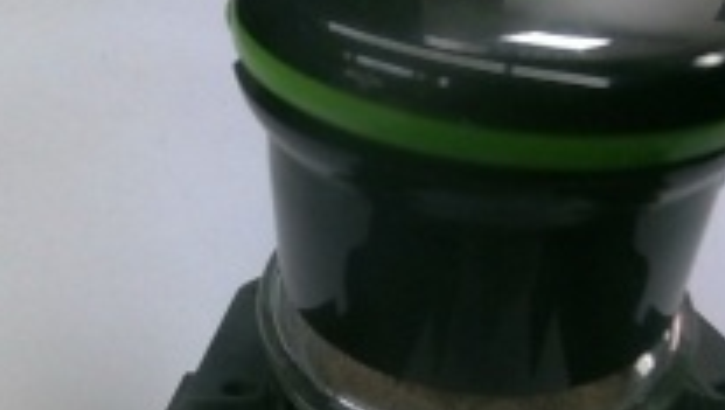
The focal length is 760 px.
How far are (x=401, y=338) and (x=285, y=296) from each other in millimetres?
14

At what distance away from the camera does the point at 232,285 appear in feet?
0.690

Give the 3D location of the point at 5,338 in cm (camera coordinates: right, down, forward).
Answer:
(-9.2, 3.4, 19.5)

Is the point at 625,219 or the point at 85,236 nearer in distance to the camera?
the point at 625,219

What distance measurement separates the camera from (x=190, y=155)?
0.871ft

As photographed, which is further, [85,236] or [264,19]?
[85,236]

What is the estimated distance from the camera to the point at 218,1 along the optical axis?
1.239 ft

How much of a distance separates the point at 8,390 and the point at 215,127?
128mm

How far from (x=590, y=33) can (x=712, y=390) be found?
1.66 inches

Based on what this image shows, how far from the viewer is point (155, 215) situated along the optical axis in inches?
9.37

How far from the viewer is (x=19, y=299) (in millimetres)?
207

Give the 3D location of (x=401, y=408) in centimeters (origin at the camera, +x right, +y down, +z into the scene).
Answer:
(0.3, 1.4, 5.3)

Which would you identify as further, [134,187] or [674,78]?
[134,187]

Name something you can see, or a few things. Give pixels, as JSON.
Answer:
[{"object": "glass spice jar", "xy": [499, 268]}]

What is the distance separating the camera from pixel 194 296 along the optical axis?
20.7cm

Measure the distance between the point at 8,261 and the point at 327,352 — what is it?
193 millimetres

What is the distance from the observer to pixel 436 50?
40 mm

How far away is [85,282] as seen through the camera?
0.698 ft
